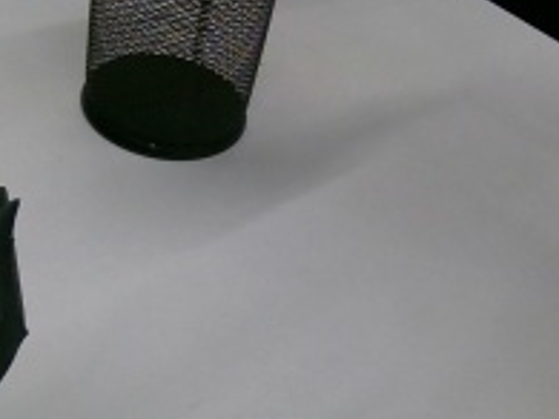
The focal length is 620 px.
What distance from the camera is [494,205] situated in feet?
1.092

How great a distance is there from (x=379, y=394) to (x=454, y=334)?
0.165 ft

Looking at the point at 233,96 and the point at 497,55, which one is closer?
the point at 233,96

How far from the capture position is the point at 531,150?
1.267 feet

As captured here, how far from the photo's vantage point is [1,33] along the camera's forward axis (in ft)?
1.099

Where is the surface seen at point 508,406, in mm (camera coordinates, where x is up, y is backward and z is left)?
(-75, -237, -88)

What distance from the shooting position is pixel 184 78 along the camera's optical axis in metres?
0.266

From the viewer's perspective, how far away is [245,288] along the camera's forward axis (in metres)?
0.248

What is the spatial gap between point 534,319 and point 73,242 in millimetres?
200

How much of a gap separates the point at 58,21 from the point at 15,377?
0.231 m

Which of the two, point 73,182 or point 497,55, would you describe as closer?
point 73,182

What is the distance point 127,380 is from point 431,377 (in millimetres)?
114

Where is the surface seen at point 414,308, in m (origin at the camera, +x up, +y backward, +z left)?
(-0.042, -0.263, -0.057)

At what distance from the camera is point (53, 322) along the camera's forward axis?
215 millimetres

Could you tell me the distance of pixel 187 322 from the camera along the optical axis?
22.9 centimetres

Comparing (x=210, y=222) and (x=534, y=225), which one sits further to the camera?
(x=534, y=225)

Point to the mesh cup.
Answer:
[184, 18]

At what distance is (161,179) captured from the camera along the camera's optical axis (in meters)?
0.282
